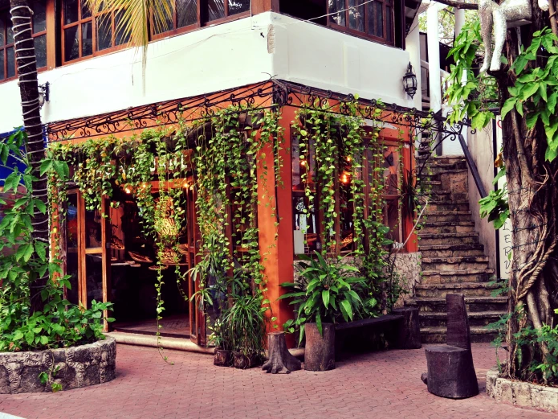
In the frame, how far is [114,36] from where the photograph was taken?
34.8 ft

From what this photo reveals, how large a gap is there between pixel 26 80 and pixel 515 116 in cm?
537

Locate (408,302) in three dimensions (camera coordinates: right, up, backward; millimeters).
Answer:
(1922, -1384, -10370)

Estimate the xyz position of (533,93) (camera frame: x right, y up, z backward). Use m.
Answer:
(2.16, 0.98, -5.91)

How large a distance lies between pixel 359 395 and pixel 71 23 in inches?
307

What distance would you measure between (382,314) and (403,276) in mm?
934

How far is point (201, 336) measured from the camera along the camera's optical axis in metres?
9.42

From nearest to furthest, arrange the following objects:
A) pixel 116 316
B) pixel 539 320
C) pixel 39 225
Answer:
pixel 539 320
pixel 39 225
pixel 116 316

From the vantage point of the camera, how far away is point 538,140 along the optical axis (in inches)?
250

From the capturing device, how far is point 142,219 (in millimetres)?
11831

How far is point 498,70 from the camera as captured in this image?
20.6 feet

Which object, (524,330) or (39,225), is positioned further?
(39,225)

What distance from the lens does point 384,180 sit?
1021 cm

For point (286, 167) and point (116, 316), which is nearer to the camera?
point (286, 167)

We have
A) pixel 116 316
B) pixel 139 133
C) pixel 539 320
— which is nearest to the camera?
pixel 539 320

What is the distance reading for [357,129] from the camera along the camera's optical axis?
8.88 metres

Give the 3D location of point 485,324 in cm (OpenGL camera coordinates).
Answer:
(294, -164, -994)

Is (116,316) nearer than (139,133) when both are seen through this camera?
No

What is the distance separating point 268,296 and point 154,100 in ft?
10.9

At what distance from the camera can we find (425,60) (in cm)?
1748

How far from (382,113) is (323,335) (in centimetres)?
388

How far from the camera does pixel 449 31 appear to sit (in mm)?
29564

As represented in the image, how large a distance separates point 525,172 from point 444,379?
210 centimetres
